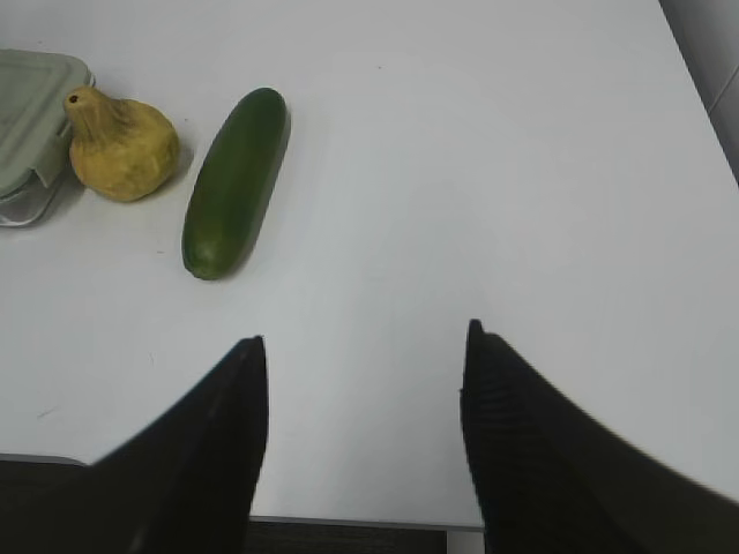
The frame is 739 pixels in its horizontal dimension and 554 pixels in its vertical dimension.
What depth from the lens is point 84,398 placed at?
1.144ft

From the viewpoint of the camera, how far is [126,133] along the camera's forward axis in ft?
1.29

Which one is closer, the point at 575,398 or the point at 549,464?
the point at 549,464

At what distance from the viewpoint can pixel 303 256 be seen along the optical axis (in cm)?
41.3

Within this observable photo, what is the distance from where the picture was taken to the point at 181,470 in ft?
0.24

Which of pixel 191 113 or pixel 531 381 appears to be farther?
pixel 191 113

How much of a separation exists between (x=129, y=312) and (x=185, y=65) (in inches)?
10.18

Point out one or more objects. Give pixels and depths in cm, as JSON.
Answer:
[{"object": "pear", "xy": [121, 143], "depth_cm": 39.3}, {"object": "cucumber", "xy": [237, 180], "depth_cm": 40.2}]

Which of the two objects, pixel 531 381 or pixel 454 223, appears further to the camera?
pixel 454 223

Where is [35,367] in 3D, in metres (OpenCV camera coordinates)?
(-0.211, 0.070, 0.358)

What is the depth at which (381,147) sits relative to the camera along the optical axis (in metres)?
0.48

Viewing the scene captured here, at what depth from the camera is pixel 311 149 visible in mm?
474

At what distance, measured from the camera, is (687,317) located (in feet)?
1.29

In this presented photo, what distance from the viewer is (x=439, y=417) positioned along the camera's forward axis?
0.35 meters

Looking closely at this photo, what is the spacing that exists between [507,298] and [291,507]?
0.640 ft

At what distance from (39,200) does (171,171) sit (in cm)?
9.1

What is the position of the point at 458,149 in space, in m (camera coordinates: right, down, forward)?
(0.073, -0.090, 0.479)

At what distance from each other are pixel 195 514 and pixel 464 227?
1.229 ft
